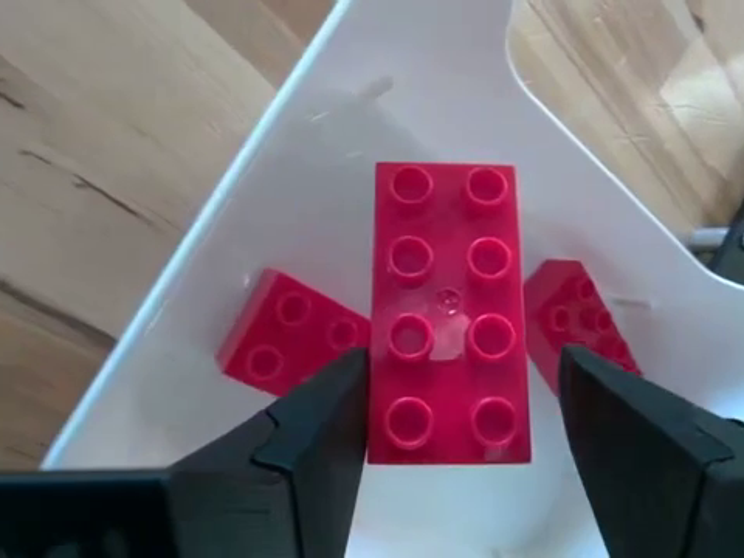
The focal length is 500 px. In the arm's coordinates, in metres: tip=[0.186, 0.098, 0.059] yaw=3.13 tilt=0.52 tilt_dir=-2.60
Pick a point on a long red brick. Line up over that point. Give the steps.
Long red brick: at (445, 315)
Spot straight below the gripper: (470, 365)
Gap right in the image ≈ -0.007 m
Gap up in the image ≈ 0.012 m
Image right, in the arm's axes = (cos(yaw), sin(yaw)) = (cos(3.13), sin(3.13)) = (-1.000, 0.012)
Image up, in the arm's axes = (-sin(yaw), cos(yaw)) = (-0.012, -1.000)
Move = gap right × image right + gap up × image up = -0.007 × (-1.000, 0.012) + 0.012 × (-0.012, -1.000) = (0.007, -0.012) m
New position = tip + move = (0.186, 0.098) + (0.007, -0.012) = (0.193, 0.086) m
Distance to move = √(0.007² + (-0.012)²) = 0.014 m
Lined up before moving (within 0.02 m)? 0.014 < 0.02, so yes
